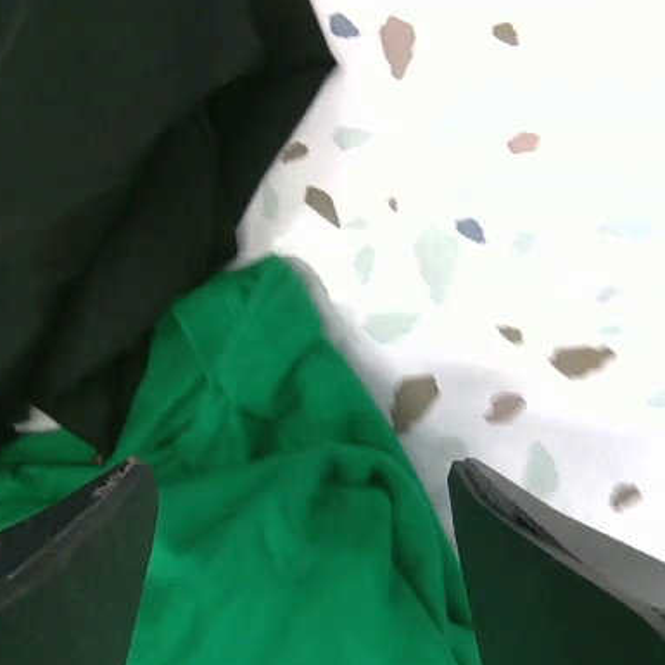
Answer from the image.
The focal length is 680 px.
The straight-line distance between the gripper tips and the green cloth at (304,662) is 10 centimetres.
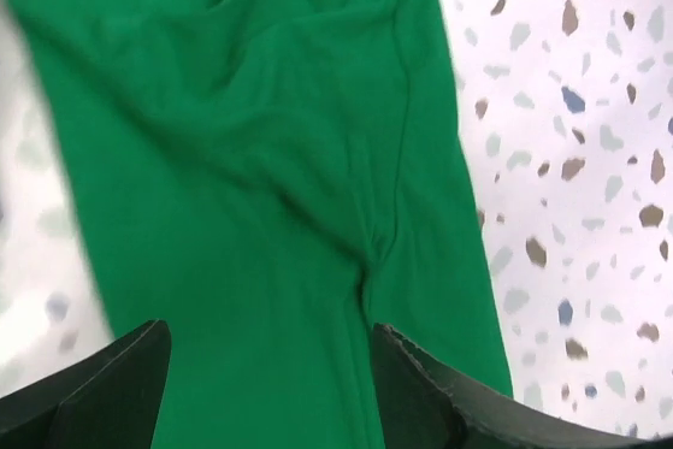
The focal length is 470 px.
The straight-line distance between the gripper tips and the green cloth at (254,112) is 13 centimetres.
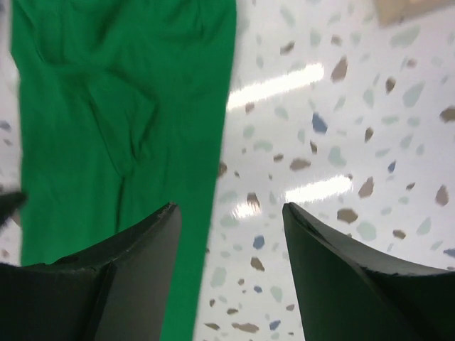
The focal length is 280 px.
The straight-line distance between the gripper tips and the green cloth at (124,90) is 19 centimetres.
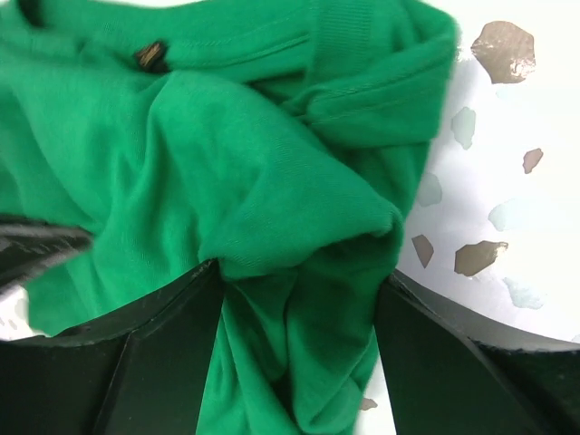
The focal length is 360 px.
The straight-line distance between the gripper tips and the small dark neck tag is 11 centimetres.
